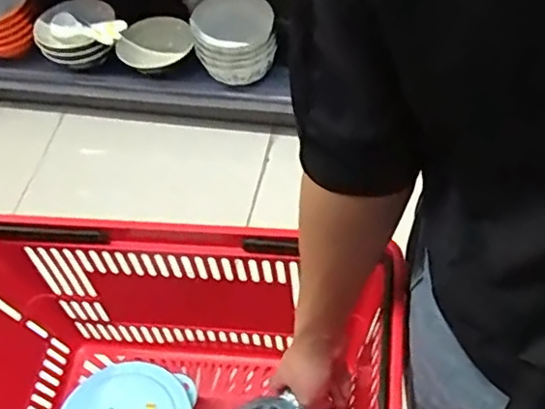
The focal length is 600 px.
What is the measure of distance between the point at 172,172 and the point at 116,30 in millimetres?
658

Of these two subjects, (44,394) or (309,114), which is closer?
(309,114)

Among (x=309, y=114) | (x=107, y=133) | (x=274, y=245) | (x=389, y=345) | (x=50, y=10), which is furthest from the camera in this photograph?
(x=107, y=133)

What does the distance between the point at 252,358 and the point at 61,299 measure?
0.25m

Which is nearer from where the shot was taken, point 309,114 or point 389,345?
point 309,114

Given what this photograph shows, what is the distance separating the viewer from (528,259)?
33.5 centimetres

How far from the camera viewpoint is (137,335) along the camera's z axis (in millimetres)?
800

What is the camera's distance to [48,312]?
0.76 meters

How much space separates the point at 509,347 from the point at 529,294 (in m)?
0.06

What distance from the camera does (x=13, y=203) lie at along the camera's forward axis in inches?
63.87

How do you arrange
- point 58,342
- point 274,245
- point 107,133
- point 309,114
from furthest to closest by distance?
point 107,133 → point 58,342 → point 274,245 → point 309,114

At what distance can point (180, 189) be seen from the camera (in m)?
2.09

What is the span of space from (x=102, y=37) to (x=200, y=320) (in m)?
0.98

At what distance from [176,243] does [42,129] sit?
1.23m

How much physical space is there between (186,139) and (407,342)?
167.2 cm

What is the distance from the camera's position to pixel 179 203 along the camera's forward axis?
2109 mm

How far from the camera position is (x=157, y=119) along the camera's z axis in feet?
5.32

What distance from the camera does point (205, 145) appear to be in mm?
2173

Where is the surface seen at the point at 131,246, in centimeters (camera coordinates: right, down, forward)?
(-14.6, 4.5, 63.8)

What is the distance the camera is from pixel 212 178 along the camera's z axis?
2.17 meters

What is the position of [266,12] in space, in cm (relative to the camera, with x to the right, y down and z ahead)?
(-1.0, -44.2, 141.2)

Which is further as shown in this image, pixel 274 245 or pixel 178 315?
pixel 178 315

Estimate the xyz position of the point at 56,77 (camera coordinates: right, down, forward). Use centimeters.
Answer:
(-54.1, -31.7, 157.8)
